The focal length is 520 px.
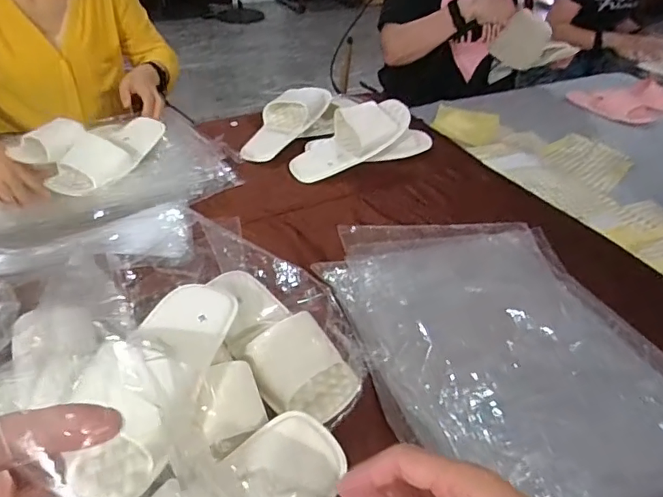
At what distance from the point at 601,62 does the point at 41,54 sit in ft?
6.806

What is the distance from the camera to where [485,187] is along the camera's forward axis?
93.3 cm

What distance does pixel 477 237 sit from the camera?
714 millimetres

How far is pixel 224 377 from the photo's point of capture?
0.498 m

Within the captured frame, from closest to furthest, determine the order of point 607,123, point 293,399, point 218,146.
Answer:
point 293,399
point 218,146
point 607,123

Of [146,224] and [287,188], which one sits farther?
[287,188]

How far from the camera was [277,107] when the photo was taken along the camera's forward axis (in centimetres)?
103.6

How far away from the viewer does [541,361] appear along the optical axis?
0.577 meters

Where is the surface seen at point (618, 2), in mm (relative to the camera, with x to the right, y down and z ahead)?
(1147, -987, 2158)

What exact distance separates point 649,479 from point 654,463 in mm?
19

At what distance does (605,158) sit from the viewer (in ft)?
4.065

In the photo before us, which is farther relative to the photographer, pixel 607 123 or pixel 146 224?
pixel 607 123

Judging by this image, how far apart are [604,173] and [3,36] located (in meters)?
1.328

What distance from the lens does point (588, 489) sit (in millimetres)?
471

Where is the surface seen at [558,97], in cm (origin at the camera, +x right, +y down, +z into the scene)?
(65.3, -43.8, 154.4)

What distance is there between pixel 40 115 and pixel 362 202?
76.3 cm

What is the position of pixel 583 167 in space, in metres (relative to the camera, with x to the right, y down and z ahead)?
(0.597, -0.192, 1.276)

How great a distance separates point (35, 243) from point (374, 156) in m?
0.574

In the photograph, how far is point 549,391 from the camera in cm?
55.2

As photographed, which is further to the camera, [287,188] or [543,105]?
[543,105]

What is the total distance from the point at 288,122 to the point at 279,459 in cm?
72.4

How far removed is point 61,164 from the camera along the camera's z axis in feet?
2.736

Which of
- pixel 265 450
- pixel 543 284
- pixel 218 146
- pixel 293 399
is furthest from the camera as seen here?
pixel 218 146
